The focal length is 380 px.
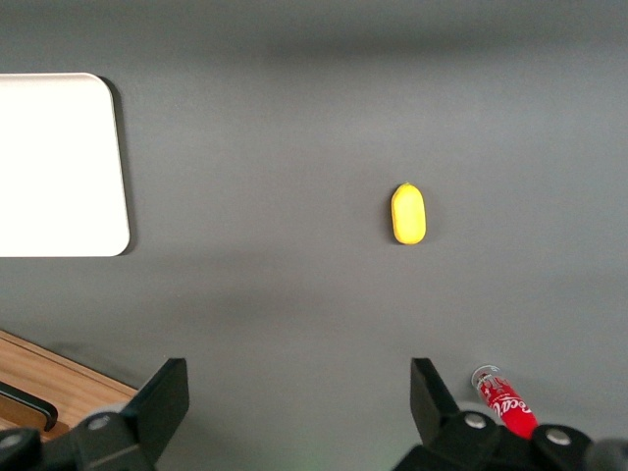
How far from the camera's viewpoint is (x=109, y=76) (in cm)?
53.6

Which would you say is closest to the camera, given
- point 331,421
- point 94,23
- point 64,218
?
point 94,23

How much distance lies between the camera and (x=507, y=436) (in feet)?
0.315

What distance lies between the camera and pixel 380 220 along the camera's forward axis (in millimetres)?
576

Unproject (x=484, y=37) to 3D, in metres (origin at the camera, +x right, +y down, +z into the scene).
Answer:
(0.231, -0.277, 0.523)

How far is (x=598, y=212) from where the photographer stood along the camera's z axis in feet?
1.870

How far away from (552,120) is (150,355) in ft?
2.373

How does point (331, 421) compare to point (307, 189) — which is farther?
point (331, 421)

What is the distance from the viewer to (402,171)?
0.560 m

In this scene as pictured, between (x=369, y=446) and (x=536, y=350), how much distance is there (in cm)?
32.7

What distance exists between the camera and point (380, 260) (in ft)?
1.930

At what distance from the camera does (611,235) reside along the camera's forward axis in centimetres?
57.7

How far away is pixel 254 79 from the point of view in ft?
1.760

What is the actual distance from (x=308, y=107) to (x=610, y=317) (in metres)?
0.584

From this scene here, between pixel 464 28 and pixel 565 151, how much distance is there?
0.232 m

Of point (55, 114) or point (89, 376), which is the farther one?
point (89, 376)

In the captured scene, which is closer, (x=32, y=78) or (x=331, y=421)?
(x=32, y=78)

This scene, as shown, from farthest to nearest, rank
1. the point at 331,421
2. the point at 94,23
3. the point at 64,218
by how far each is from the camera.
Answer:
the point at 331,421
the point at 64,218
the point at 94,23

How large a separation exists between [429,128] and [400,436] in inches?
20.33

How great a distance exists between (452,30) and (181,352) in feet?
2.102

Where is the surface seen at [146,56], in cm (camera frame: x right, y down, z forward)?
(-24.3, -25.5, 53.0)

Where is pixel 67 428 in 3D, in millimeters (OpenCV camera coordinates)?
(-367, 281, 548)

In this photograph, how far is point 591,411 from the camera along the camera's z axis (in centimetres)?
64.1
